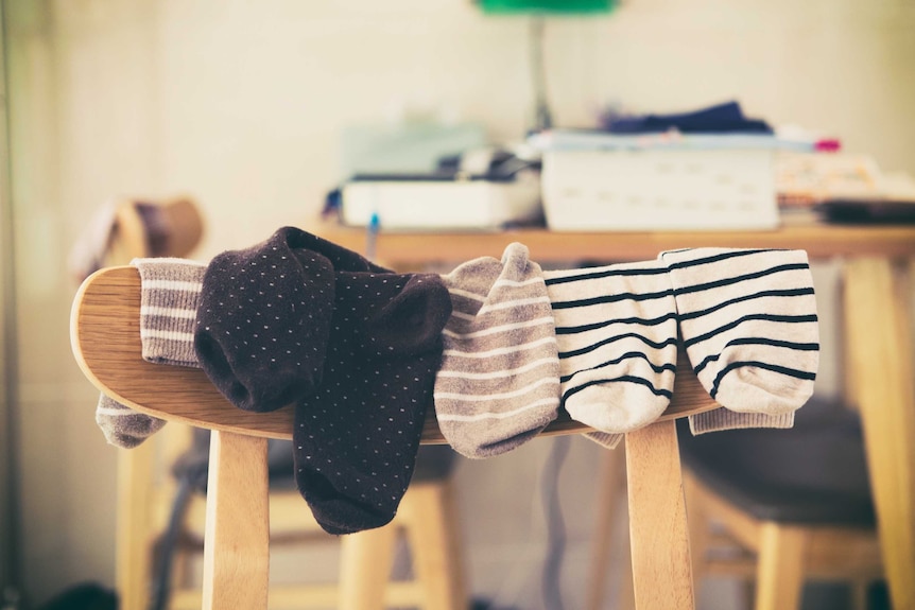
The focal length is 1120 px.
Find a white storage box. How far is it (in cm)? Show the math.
Location: (659, 189)
Edges: (542, 189), (774, 189)
Apparent size = 774 - 542 = 232 px
Real size ≈ 24.9 cm
Distance = focal length * real size / apparent size = 1120 * 24.9 / 232 = 120.2 cm
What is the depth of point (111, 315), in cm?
71.2
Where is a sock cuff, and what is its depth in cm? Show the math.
Location: (169, 309)
Edges: (169, 258), (169, 363)
Apparent size = 363 - 258 = 105 px
Real size ≈ 6.7 cm
Distance = focal length * real size / apparent size = 1120 * 6.7 / 105 = 71.5 cm
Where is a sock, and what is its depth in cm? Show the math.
Location: (369, 399)
Edges: (333, 533), (401, 276)
Apparent size = sqrt((401 - 333)^2 + (533 - 276)^2) = 266 px
Real size ≈ 18.0 cm
Distance = focal length * real size / apparent size = 1120 * 18.0 / 266 = 75.8 cm
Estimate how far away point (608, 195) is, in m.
1.197
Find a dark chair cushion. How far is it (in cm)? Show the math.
Location: (788, 467)
Edges: (682, 456), (866, 475)
Apparent size = sqrt((866 - 682)^2 + (475 - 456)^2) = 185 px
Real size ≈ 23.2 cm
Distance = focal length * real size / apparent size = 1120 * 23.2 / 185 = 140.5 cm
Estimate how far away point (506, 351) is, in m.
0.768
